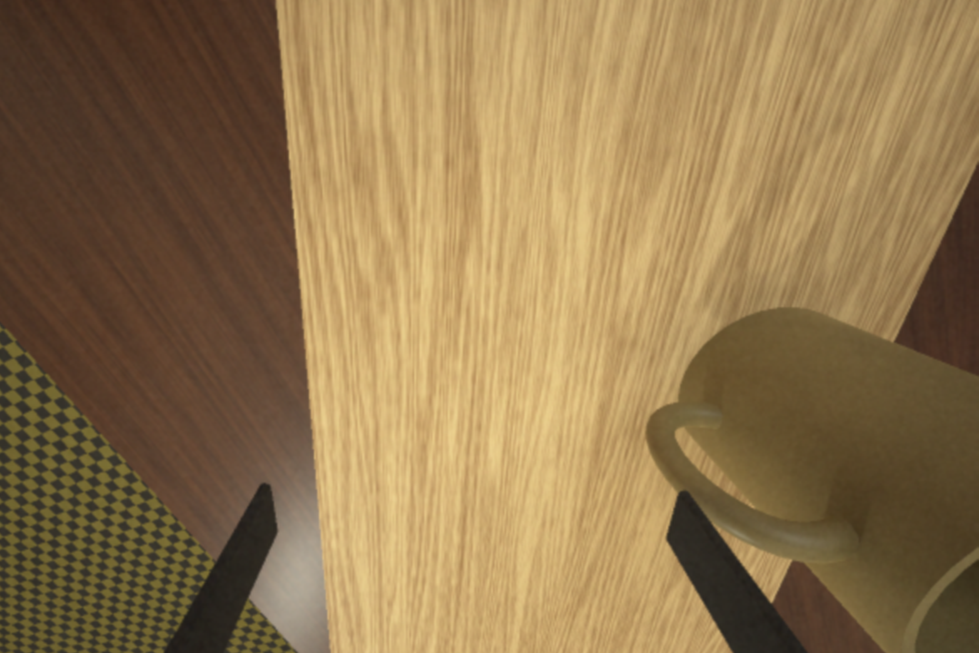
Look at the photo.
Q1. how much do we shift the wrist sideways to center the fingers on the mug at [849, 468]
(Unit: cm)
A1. 10.5 right

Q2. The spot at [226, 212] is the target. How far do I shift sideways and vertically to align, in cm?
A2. 9.3 left, 7.2 up

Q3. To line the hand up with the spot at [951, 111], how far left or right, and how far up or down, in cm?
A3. 17.6 right, 10.8 up

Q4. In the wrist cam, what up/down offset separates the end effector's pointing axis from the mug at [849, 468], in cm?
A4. 1.1 up

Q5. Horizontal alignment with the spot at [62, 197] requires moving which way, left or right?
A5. left

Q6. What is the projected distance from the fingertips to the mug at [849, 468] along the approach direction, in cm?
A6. 0.5

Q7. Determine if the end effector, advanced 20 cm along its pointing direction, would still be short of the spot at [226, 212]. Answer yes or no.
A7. No

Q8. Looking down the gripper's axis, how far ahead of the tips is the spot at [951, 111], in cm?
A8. 8.1

